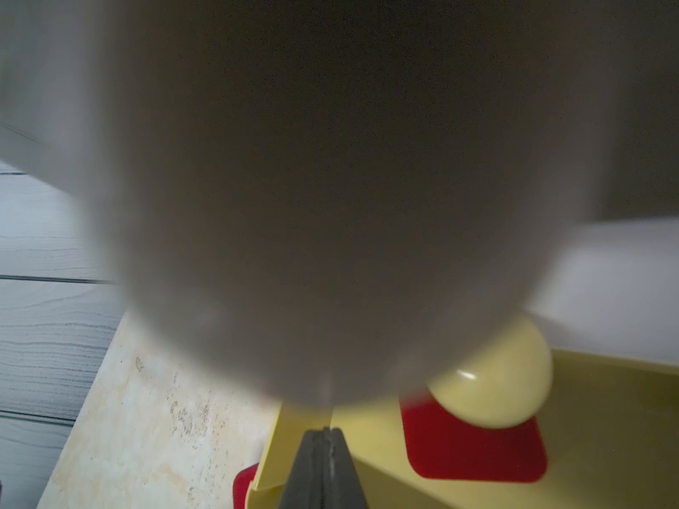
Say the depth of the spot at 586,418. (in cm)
Looks like 13.1 cm.

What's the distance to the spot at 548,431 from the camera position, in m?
Somewhere near 0.136 m.

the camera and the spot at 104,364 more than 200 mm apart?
Yep

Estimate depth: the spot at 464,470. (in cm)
Roughly 12.7 cm.

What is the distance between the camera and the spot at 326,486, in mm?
65 mm.

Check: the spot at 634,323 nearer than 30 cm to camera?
Yep

